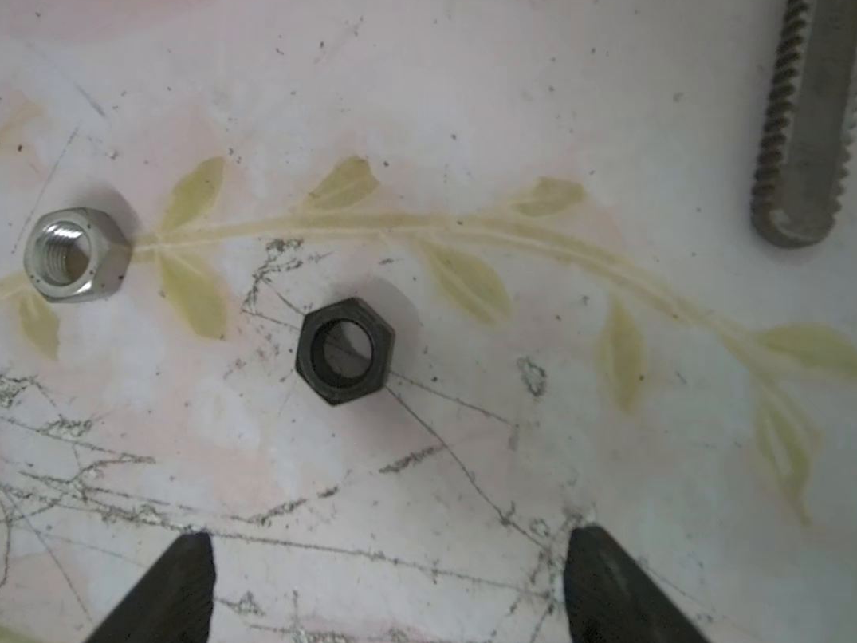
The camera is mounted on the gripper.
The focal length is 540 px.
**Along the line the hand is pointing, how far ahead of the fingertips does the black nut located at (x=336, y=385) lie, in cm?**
4.5 centimeters

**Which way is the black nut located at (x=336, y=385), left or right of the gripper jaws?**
left

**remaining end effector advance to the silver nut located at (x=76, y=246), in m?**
0.078 meters

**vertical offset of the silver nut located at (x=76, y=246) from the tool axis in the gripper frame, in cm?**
2.1 centimeters up

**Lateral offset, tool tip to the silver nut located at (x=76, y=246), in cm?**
9.1 centimeters to the left

